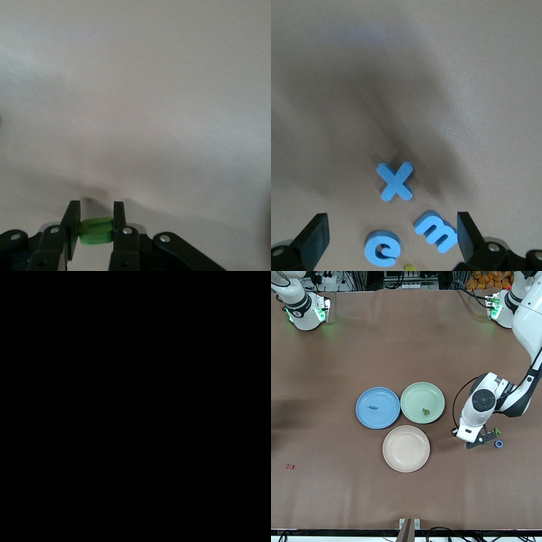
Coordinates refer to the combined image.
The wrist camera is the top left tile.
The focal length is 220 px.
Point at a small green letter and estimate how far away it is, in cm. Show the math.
Position in the image: (95, 230)
Endpoints: (95, 218), (95, 244)
Size in pixels = 244 − 218 = 26 px
True size ≈ 1.7 cm
Depth = focal length × true size / size in pixels = 220 × 1.7 / 26 = 14.4 cm
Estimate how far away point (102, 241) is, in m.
0.141
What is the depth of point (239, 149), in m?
0.168
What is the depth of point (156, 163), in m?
0.169
